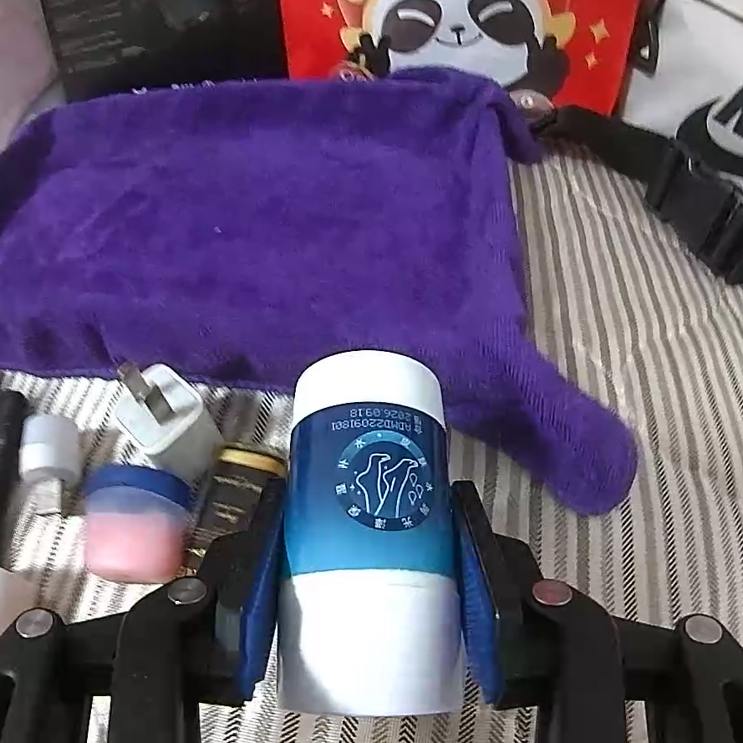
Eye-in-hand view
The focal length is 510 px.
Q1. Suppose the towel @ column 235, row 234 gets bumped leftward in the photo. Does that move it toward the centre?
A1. no

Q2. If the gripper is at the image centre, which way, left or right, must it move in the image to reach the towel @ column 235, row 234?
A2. left

